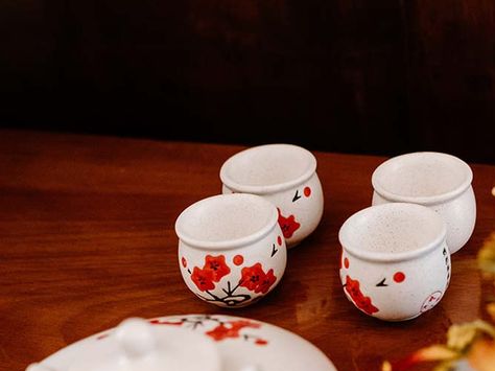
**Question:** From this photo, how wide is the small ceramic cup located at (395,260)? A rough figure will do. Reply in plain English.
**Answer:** The estimated width of the small ceramic cup located at (395,260) is 7 centimetres.

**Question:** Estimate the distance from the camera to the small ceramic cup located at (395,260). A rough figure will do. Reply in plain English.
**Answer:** The estimated depth of the small ceramic cup located at (395,260) from the camera is 76 centimetres.

